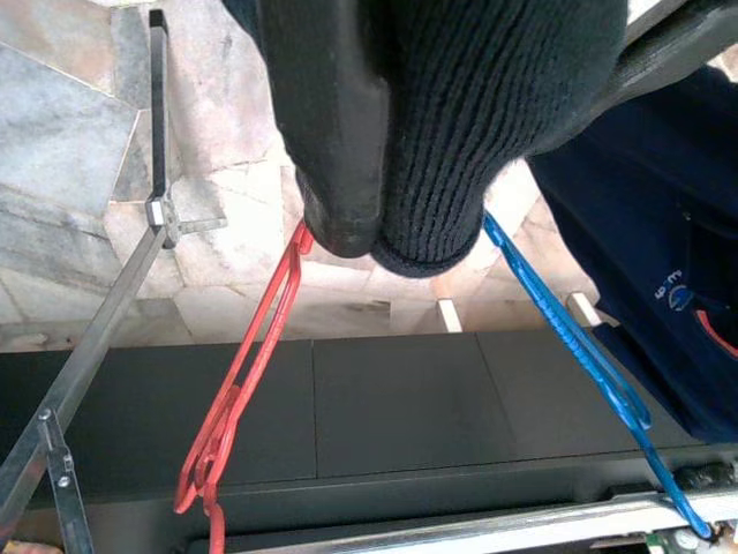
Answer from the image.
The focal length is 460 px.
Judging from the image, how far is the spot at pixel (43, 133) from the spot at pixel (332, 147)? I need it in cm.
~102.8 cm

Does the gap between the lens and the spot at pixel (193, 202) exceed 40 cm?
Yes

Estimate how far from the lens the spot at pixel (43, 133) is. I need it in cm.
Depth: 85.6 cm.

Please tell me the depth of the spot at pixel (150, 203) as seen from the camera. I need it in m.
The depth is 0.672 m.

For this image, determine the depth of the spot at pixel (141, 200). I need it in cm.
Roughly 95.6 cm from the viewpoint.

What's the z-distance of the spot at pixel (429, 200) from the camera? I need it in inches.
The depth is 2.8 in.

